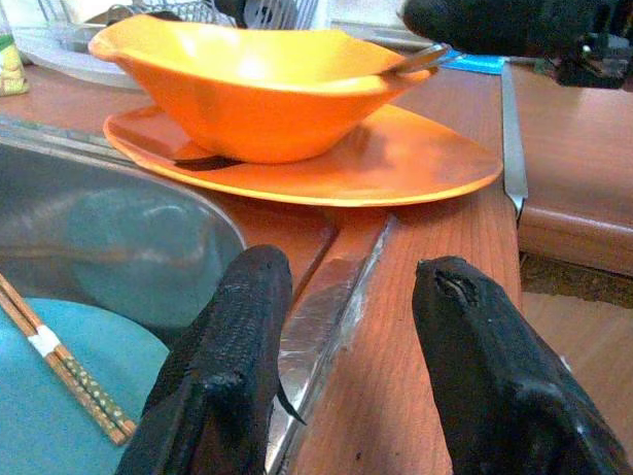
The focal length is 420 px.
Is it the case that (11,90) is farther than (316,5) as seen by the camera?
No

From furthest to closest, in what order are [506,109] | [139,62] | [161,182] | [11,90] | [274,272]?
[506,109] → [11,90] → [161,182] → [139,62] → [274,272]

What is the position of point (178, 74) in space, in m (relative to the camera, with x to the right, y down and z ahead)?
(-0.056, -0.066, 0.169)

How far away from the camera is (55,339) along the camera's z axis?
0.290 m

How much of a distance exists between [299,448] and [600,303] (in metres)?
0.272

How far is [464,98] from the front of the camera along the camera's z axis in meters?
0.463

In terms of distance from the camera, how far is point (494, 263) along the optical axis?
20.1 centimetres

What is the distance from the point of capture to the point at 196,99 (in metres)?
0.184

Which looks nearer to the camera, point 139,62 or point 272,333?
point 272,333

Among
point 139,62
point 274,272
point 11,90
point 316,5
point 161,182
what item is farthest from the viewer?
point 316,5

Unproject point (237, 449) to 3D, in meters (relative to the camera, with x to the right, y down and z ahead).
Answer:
(-0.012, 0.032, 0.063)

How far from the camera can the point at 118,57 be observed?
17.7 centimetres

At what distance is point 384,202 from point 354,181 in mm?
54

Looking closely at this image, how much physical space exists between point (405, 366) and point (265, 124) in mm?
126

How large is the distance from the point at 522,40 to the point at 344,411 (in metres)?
0.159

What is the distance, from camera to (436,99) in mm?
449

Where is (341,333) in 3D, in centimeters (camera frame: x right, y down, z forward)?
(0.9, 3.5, 15.4)

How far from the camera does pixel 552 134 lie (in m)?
0.369

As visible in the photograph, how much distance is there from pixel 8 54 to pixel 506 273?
424 millimetres

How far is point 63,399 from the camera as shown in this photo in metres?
0.258

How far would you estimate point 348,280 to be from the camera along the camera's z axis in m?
0.174

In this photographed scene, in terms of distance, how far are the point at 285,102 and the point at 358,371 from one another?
0.115m

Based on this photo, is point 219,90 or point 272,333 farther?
point 219,90
